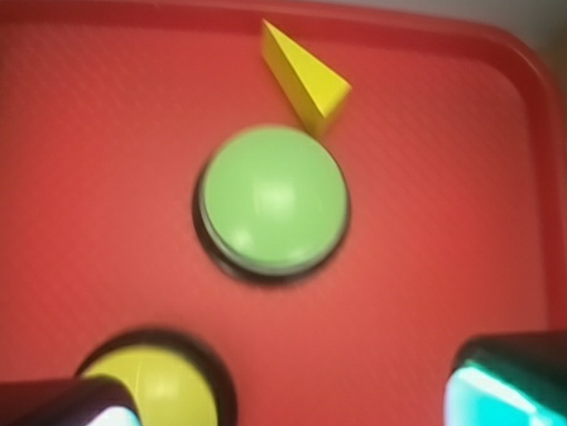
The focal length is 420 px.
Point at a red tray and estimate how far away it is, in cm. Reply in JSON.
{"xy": [58, 245], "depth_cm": 22.5}
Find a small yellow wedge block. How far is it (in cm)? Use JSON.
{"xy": [316, 91], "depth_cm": 22.9}
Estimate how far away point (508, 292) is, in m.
0.253
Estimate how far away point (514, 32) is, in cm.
25.8
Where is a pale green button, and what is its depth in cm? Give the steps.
Position in the image: (274, 201)
Opposite edges: (200, 200), (346, 200)
Size in pixels = 346 - 200 = 146 px
Real size ≈ 7.7 cm
Distance = focal length · real size / size in pixels = 420 · 7.7 / 146 = 22.2 cm
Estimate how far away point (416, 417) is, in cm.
23.6
